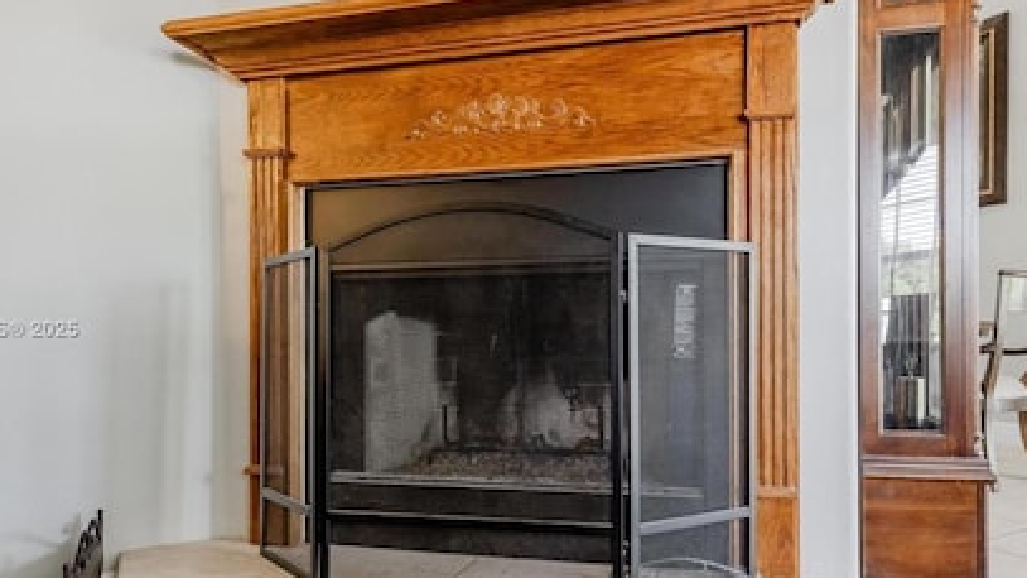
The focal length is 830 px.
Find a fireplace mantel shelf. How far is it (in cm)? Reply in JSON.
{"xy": [528, 8], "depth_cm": 191.6}
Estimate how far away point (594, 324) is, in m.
1.867
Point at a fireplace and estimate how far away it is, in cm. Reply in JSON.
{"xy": [533, 129], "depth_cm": 197.3}
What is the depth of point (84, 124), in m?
2.136
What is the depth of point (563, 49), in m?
1.957
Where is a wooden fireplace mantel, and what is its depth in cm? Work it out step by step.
Location: (558, 114)
Endpoints: (165, 29), (796, 165)
Apparent span = sqrt((796 - 165)^2 + (165 - 29)^2) = 645 px
Physical span: about 149.7 cm
Depth = focal length * physical span / apparent span = 830 * 149.7 / 645 = 192.6 cm
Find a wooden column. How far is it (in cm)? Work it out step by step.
Location: (773, 283)
Endpoints: (768, 26), (783, 576)
Apparent span = sqrt((783 - 768)^2 + (576 - 26)^2) = 550 px
Physical span: about 122.7 cm
Depth = focal length * physical span / apparent span = 830 * 122.7 / 550 = 185.2 cm
